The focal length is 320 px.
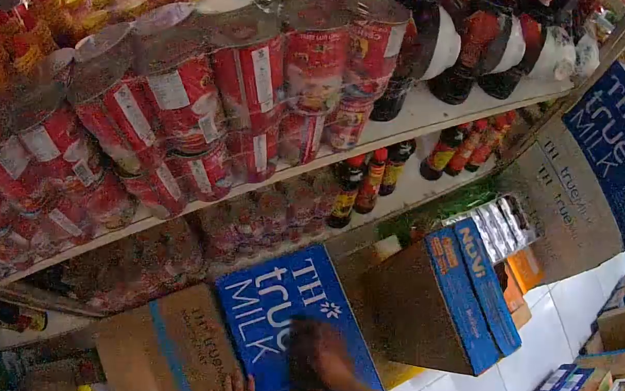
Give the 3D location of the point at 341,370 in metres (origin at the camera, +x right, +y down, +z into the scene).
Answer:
(0.061, 0.361, 0.583)

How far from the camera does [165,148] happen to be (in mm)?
230

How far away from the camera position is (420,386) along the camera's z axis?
3.432 ft

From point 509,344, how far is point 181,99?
623 mm

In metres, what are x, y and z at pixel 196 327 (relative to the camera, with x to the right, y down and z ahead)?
(-0.236, 0.267, 0.574)

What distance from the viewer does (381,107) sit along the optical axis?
0.375 metres

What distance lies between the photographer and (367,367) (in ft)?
1.972

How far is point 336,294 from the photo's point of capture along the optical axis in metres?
0.655

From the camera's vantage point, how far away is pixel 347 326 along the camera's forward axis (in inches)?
25.01

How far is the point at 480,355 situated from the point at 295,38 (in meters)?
0.554

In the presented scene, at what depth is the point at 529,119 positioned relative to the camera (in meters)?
0.720

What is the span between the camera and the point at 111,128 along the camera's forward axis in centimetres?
18.9

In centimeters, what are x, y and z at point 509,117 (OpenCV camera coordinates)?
(53.3, -21.4, 72.2)

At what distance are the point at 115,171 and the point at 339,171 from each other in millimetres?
415

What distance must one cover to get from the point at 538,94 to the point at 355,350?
0.636m

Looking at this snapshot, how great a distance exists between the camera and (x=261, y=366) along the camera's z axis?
564 mm

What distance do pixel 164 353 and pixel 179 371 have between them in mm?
48
